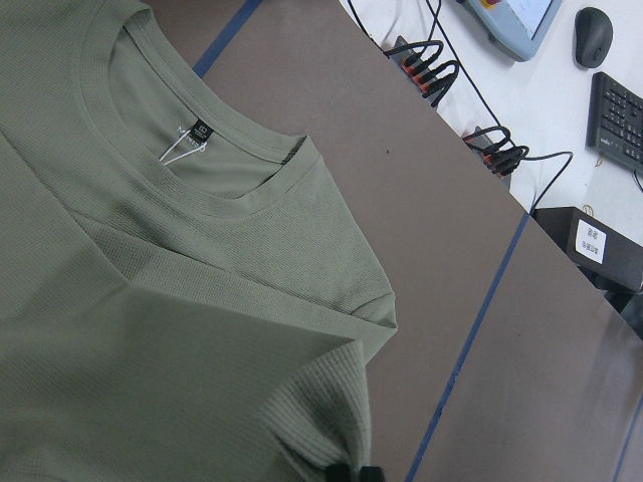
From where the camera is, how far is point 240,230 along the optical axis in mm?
392

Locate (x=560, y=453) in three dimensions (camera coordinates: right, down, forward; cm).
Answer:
(32.2, 28.4, 62.9)

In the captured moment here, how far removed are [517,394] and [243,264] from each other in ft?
1.319

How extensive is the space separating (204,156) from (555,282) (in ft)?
1.610

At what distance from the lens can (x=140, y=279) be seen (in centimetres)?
34.7

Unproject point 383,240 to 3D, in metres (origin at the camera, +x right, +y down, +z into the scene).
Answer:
(0.062, -0.003, 0.474)

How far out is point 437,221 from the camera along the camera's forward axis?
1.683 feet

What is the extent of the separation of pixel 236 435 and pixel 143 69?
285mm

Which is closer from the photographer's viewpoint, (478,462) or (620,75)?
(478,462)

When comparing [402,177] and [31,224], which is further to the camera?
[402,177]

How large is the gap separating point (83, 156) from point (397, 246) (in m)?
0.297

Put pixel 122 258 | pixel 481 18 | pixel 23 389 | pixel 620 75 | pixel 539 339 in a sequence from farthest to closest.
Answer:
1. pixel 620 75
2. pixel 481 18
3. pixel 539 339
4. pixel 122 258
5. pixel 23 389

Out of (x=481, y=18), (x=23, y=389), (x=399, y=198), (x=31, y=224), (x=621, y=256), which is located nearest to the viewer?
(x=23, y=389)

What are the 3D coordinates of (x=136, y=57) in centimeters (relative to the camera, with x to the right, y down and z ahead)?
(-13.9, -13.9, 34.8)

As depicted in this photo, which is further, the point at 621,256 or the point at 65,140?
the point at 621,256

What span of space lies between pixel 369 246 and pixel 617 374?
50.8 centimetres

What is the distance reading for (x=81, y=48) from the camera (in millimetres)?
329

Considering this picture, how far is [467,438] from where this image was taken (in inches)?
21.11

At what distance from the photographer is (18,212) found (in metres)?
0.309

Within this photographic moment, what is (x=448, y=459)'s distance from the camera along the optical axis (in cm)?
52.0

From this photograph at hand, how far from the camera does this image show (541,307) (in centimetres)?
60.8

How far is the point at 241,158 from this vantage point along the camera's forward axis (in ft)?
1.286

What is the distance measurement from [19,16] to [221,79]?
0.466 feet
